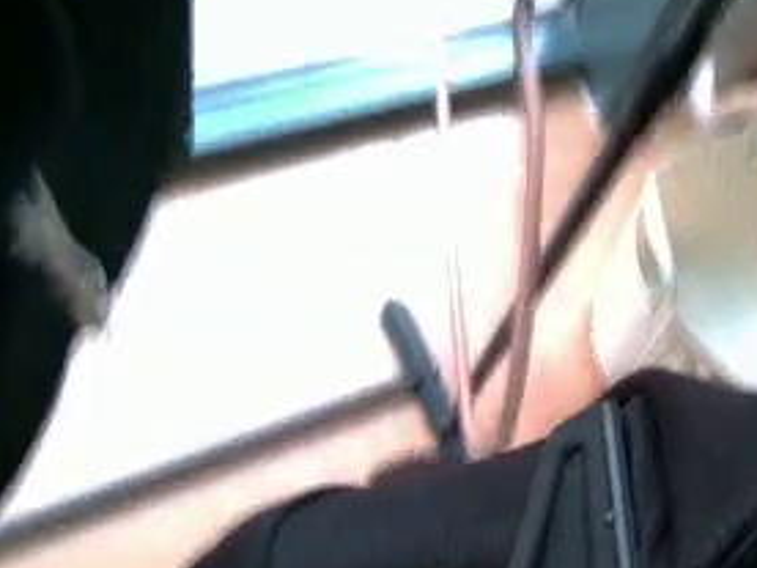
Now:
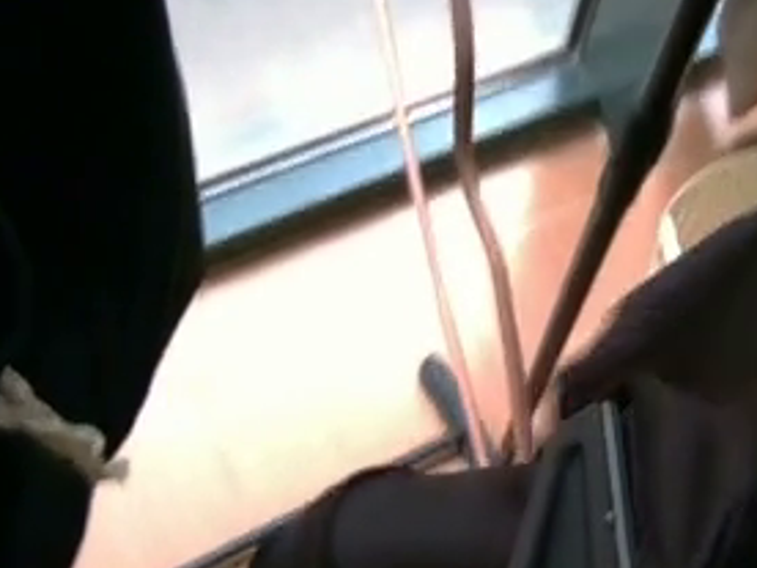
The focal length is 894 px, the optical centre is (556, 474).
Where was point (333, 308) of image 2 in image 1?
[299, 237]
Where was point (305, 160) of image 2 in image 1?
[283, 86]
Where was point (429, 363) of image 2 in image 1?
[391, 307]
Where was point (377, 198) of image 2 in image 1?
[355, 132]
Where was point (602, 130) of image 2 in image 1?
[587, 93]
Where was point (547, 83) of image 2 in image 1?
[538, 39]
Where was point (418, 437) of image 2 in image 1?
[375, 378]
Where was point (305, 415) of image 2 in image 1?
[261, 342]
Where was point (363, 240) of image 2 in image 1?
[337, 172]
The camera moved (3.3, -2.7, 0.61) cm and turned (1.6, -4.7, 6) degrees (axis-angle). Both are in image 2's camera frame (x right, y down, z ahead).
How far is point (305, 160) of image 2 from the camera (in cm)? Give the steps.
In image 1: (283, 86)
Lens distortion: small
Corrected for the turn = (283, 86) rotated by (-1.6, 4.7, -6) degrees = (328, 149)
Shift in x = 328 - 305 = 23 px
Pixels from centre = 328 - 556 = -228 px
Depth = (focal length × move right - pixels from centre × move ahead) / shift = (894 × 3.3 - (-228) × 0.61) / 23 = (2950.2 - (-139.08)) / 23 = 3089.28 / 23 = 134.3 cm
